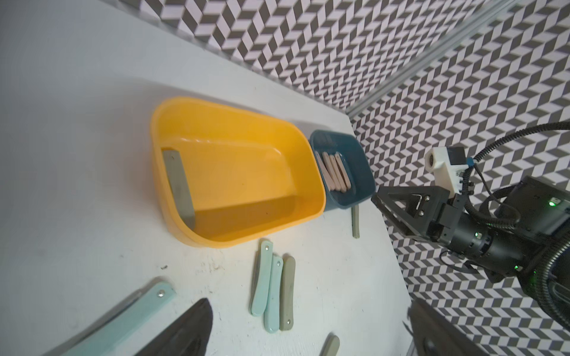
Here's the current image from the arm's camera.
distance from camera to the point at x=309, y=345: 32.5 cm
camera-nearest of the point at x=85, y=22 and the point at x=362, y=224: The point at x=85, y=22
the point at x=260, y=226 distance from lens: 32.2 cm
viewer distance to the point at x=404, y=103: 68.0 cm
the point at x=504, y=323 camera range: 56.4 cm
